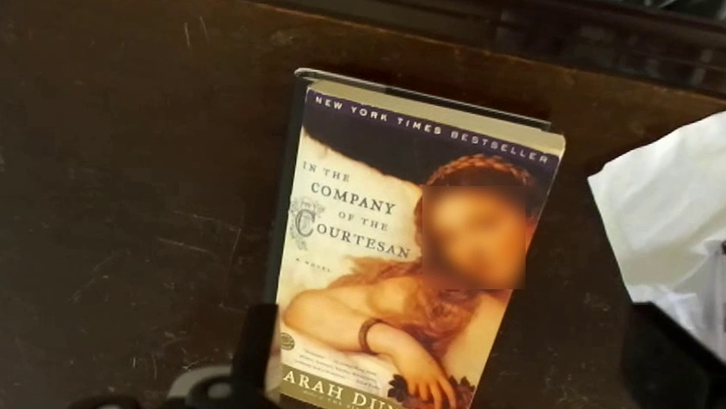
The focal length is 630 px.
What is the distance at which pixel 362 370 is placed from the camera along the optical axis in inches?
15.94

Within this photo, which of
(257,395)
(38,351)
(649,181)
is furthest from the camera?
(38,351)

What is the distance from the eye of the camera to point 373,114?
0.33 meters

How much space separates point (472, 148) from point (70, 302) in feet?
1.12

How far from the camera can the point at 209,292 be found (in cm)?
45.1

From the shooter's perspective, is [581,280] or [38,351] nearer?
[581,280]

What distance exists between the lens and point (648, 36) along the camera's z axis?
87.9 centimetres

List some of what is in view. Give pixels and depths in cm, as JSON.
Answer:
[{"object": "illustrated book", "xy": [372, 295], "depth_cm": 38.0}]

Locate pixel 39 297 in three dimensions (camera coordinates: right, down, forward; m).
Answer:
(-0.256, 0.074, 0.486)

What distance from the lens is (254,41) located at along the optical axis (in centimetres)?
37.8

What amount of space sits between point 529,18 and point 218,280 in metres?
0.66

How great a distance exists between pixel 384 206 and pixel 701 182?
0.563 ft

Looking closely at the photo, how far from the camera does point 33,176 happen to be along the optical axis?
1.457 ft

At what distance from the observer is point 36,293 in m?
0.48

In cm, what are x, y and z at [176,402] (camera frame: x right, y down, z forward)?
(-3.6, 3.8, 11.7)

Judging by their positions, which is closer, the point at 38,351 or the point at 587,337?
the point at 587,337

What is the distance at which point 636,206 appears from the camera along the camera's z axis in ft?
1.19

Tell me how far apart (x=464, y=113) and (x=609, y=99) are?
0.08 meters
